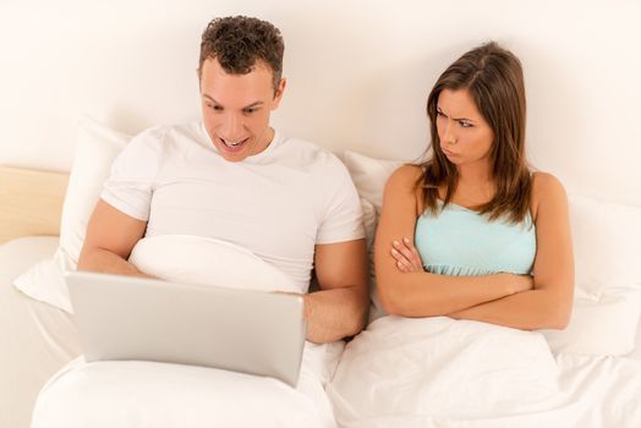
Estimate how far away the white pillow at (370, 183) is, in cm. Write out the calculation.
Opposite edges: (339, 153), (388, 179)
Real span ≈ 15.2 cm
Apparent span = √((388 - 339)² + (179 - 153)²) = 55 px
Focal length ≈ 750 px
Distance from the camera = focal length · real span / apparent span = 750 · 15.2 / 55 = 207.3 cm
